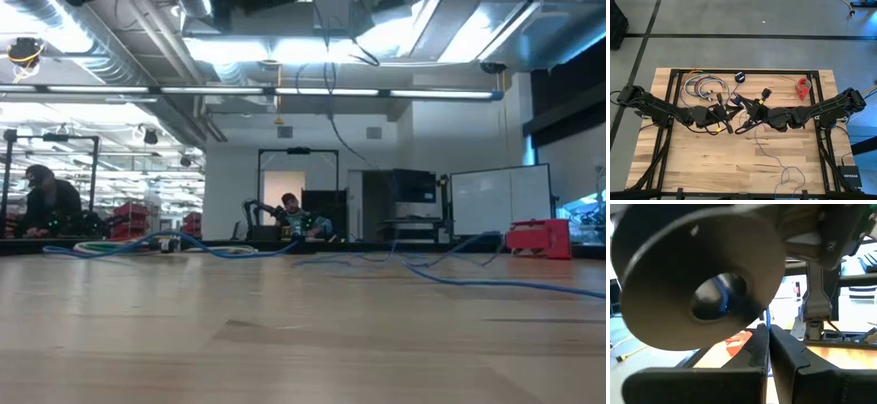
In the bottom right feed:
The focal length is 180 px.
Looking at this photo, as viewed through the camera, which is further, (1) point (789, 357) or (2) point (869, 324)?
(2) point (869, 324)

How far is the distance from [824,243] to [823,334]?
538mm

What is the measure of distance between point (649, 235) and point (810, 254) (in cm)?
8.8

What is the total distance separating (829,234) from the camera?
0.335 ft

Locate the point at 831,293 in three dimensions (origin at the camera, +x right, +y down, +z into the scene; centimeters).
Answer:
(42.3, -5.2, 84.7)

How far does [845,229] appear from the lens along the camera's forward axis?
0.094m

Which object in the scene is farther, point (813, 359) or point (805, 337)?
point (805, 337)

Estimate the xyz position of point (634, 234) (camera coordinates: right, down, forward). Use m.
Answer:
(-0.043, -0.027, 0.072)

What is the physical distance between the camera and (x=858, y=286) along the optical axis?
0.834 m

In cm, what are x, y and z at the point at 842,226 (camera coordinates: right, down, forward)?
(5.3, -4.2, 9.5)

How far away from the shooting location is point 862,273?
0.826 m

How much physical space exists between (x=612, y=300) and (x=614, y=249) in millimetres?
5056

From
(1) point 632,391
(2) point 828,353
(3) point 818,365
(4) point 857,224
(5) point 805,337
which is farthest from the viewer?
(5) point 805,337

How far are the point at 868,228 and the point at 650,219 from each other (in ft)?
0.357

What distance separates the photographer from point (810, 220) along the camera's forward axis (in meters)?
0.103

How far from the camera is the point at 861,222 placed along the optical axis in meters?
0.094

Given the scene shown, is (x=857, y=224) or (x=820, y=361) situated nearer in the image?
(x=820, y=361)

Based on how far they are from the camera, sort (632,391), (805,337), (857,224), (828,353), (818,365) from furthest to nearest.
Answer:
(805,337) → (828,353) → (857,224) → (818,365) → (632,391)

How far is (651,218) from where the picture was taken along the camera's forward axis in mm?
71

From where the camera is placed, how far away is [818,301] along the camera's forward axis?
0.511m

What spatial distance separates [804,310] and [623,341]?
3385 millimetres

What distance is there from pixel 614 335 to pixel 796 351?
4074 millimetres

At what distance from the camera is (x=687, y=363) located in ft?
1.903
